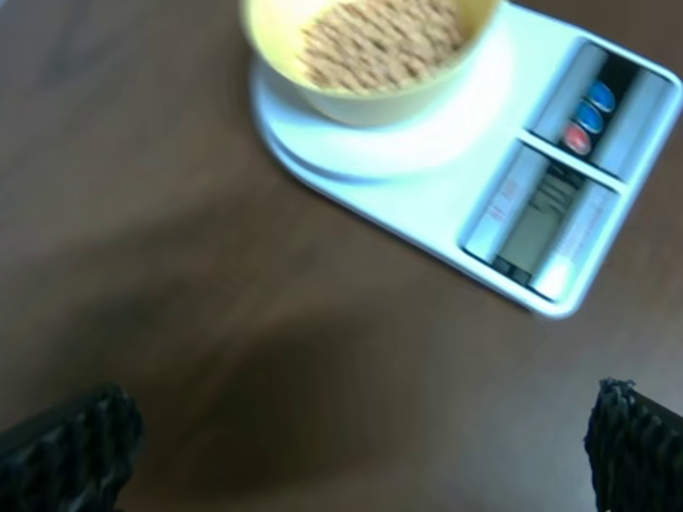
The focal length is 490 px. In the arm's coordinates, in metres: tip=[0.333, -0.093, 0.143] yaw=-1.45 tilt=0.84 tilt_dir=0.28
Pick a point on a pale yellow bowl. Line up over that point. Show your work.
Pale yellow bowl: pixel (277, 34)
Spot straight below the gripper: (417, 425)
Gap right in the image ≈ -0.060 m
Gap up in the image ≈ 0.184 m
Image right, in the arm's axes = (cos(yaw), sin(yaw)) = (cos(-1.45), sin(-1.45)) = (0.121, -0.993)
Image up, in the arm's axes = (-sin(yaw), cos(yaw)) = (0.993, 0.121)
Move = gap right × image right + gap up × image up = -0.060 × (0.121, -0.993) + 0.184 × (0.993, 0.121) = (0.175, 0.082) m
Goal = tip + move = (0.333, -0.093) + (0.175, 0.082) = (0.508, -0.011) m
Length of the move = √(0.175² + 0.082²) = 0.193 m
Lined up already (within 0.02 m)? 0.193 ≥ 0.02, so no
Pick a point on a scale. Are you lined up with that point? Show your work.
Scale: pixel (499, 179)
Spot straight below the gripper: (417, 425)
Gap right in the image ≈ 0.047 m
Gap up in the image ≈ 0.118 m
Image right, in the arm's axes = (cos(yaw), sin(yaw)) = (cos(-1.45), sin(-1.45)) = (0.121, -0.993)
Image up, in the arm's axes = (-sin(yaw), cos(yaw)) = (0.993, 0.121)
Move = gap right × image right + gap up × image up = 0.047 × (0.121, -0.993) + 0.118 × (0.993, 0.121) = (0.123, -0.032) m
Goal = tip + move = (0.333, -0.093) + (0.123, -0.032) = (0.456, -0.125) m
Length of the move = √(0.123² + (-0.032)²) = 0.127 m
Lined up (within 0.02 m)? 0.127 ≥ 0.02, so no
